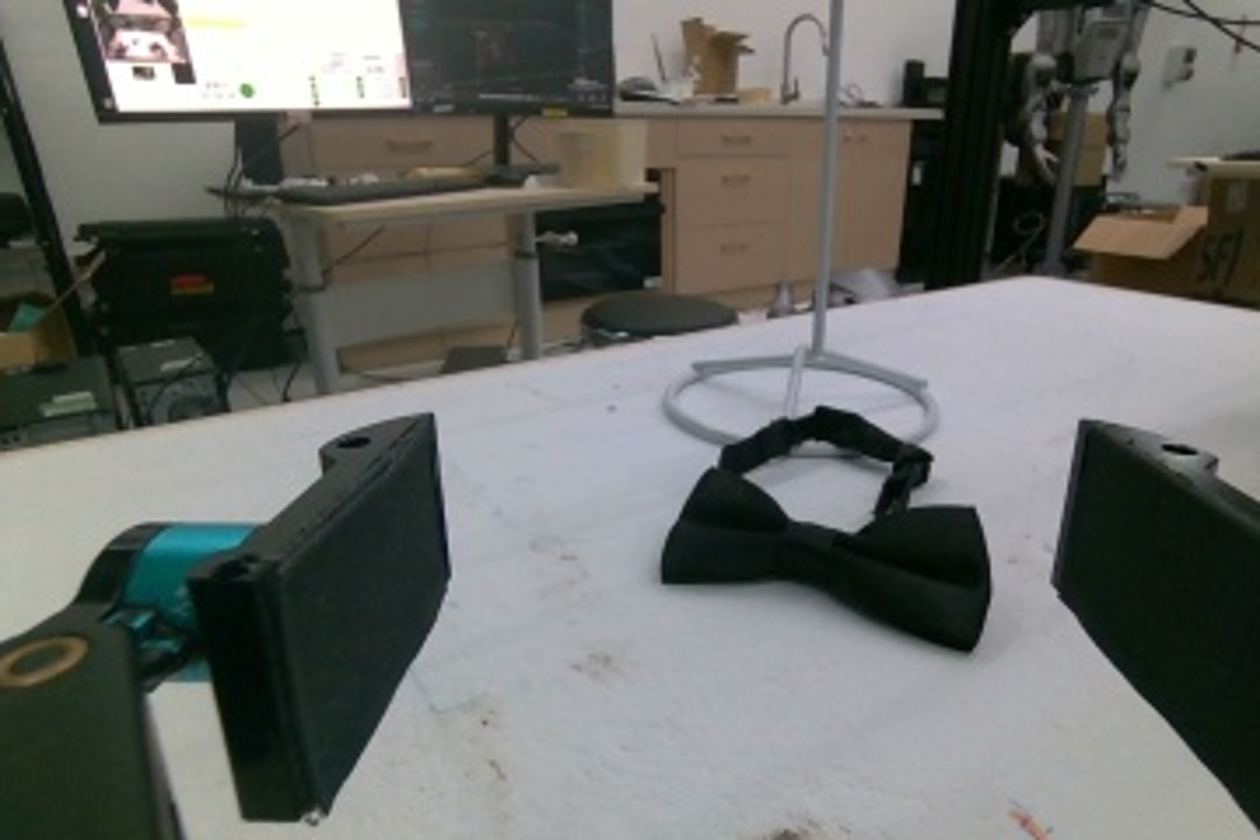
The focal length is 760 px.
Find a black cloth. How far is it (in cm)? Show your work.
Pixel: (904, 568)
Endpoints: (697, 484), (983, 549)
Size in the image = sqrt((983 - 697)^2 + (549 - 484)^2) = 293 px
True size ≈ 9.3 cm
Depth = focal length * true size / size in the image = 760 * 9.3 / 293 = 24.1 cm
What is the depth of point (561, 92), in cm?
191.3
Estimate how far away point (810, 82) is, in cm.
333.0
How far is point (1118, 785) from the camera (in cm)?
16.6
